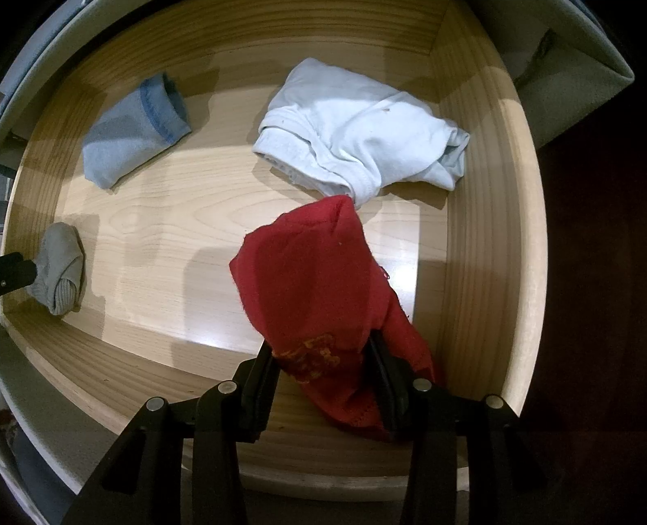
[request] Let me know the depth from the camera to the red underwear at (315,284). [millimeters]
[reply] Estimated at 82 millimeters.
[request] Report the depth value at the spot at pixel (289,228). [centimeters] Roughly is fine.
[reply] Roughly 8 centimeters.
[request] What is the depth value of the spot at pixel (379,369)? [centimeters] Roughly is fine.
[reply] I'd say 8 centimeters.
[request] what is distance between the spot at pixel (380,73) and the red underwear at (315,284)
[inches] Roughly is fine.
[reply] Roughly 7 inches in a straight line.
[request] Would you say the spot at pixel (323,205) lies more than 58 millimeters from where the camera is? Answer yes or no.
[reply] yes
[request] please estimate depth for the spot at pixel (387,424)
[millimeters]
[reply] 61 millimeters from the camera.
